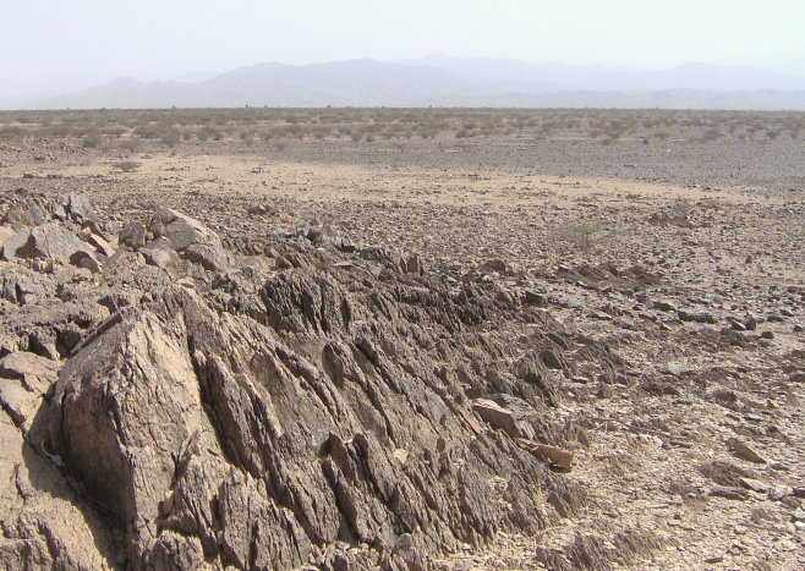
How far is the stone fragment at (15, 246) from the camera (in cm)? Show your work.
Edges: (28, 229), (3, 259)
Actual size ≈ 40.4 cm
Size in pixels = √((28 - 3)² + (259 - 229)²) = 39 px
Focal length ≈ 760 px
Distance = focal length · actual size / size in pixels = 760 · 40.4 / 39 = 787.3 cm
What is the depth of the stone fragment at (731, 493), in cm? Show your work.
Edges: (709, 490), (748, 495)
Actual size ≈ 33.7 cm
Size in pixels = √((748 - 709)² + (495 - 490)²) = 39 px
Distance = focal length · actual size / size in pixels = 760 · 33.7 / 39 = 656.7 cm
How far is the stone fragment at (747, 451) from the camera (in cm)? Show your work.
Edges: (729, 438), (763, 464)
Actual size ≈ 39.6 cm
Size in pixels = √((763 - 729)² + (464 - 438)²) = 43 px
Distance = focal length · actual size / size in pixels = 760 · 39.6 / 43 = 699.9 cm
